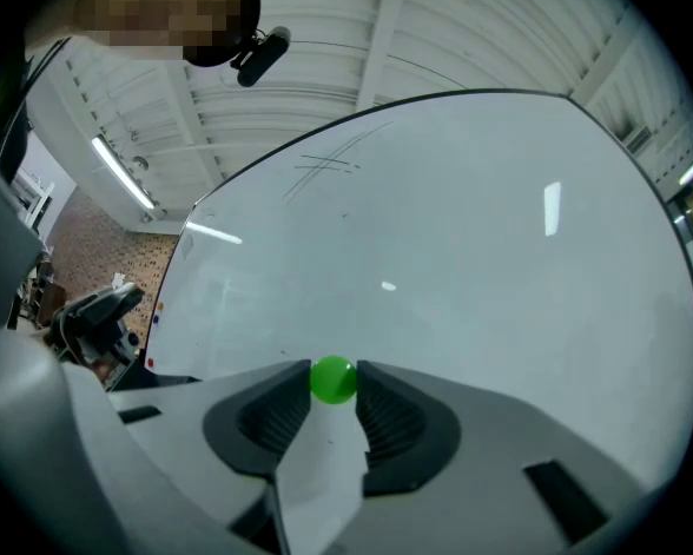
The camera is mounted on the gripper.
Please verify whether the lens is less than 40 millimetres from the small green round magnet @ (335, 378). no
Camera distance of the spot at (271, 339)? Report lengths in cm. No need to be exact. around 19 centimetres
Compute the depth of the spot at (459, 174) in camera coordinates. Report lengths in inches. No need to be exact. around 7 inches
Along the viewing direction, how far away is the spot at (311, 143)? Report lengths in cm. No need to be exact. around 32 centimetres
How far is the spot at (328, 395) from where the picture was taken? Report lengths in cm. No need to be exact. around 10 centimetres
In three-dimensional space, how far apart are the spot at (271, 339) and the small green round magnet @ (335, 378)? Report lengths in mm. around 111 millimetres
